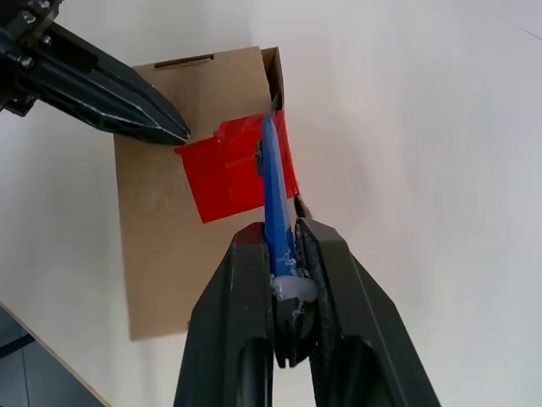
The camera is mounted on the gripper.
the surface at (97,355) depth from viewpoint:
0.219 meters.
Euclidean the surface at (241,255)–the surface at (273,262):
0.007 meters.
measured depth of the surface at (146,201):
0.159 meters.
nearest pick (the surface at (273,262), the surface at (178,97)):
The surface at (273,262).
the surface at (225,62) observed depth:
0.174 meters.
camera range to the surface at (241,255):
0.072 meters.
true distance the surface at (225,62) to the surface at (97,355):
0.202 meters.
